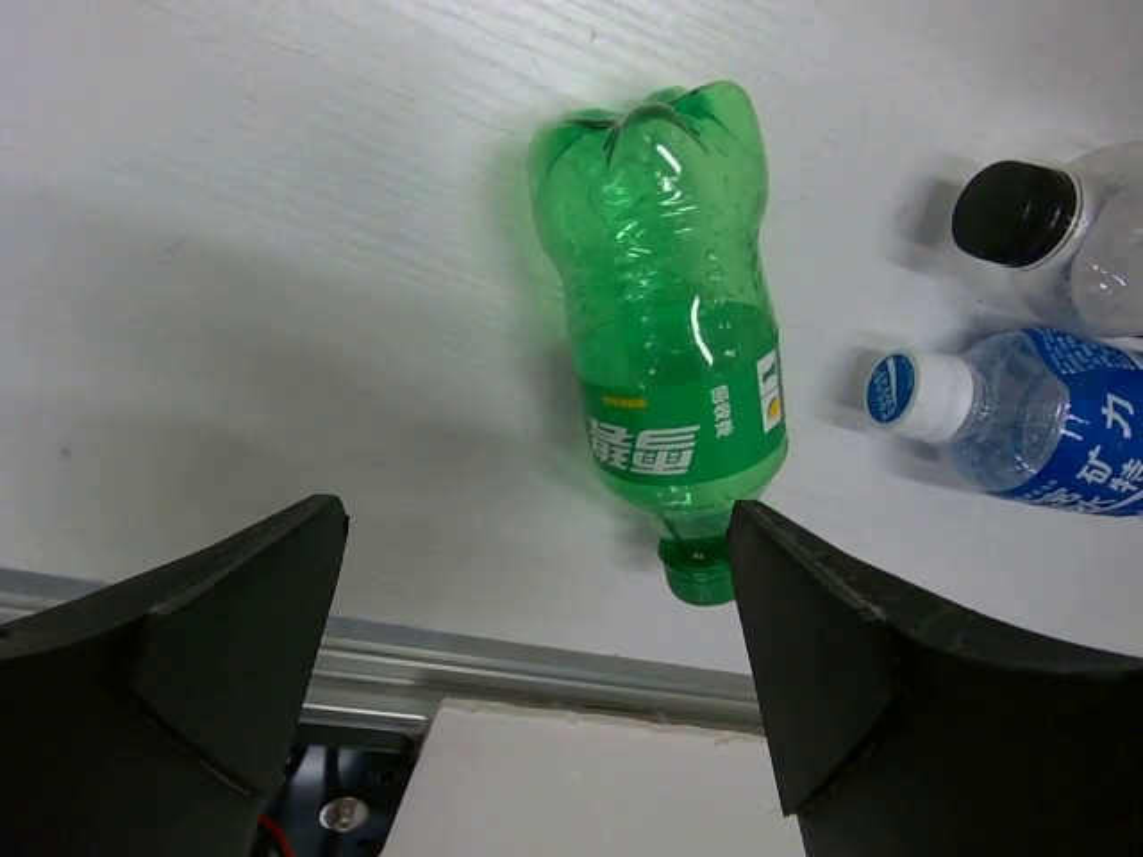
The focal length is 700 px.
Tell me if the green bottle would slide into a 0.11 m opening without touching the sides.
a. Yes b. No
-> a. Yes
